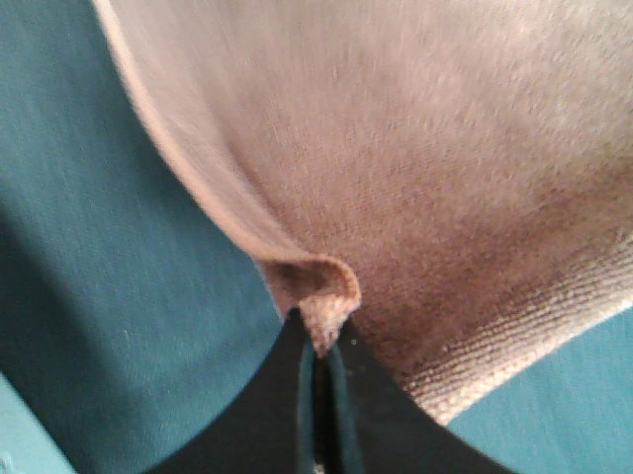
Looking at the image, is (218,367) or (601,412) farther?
(601,412)

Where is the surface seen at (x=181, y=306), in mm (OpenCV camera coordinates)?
(-59, 41, 218)

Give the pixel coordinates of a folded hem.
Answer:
(318, 291)

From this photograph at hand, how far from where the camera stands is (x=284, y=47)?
198mm

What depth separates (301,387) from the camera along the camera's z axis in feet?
0.27

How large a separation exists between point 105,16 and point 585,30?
18.9 cm

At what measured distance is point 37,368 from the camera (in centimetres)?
21.8

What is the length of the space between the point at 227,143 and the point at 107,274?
0.257 ft

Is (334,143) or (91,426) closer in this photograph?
(334,143)

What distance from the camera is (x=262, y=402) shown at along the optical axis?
0.251ft

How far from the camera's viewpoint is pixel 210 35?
19.2 centimetres

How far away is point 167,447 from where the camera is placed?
0.23m

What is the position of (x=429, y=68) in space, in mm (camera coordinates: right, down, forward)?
(48, -61, 204)

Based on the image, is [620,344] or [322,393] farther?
[620,344]

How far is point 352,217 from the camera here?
0.19 meters

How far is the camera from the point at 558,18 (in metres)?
0.20

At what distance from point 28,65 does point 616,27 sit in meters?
0.23

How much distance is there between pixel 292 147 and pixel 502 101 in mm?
90
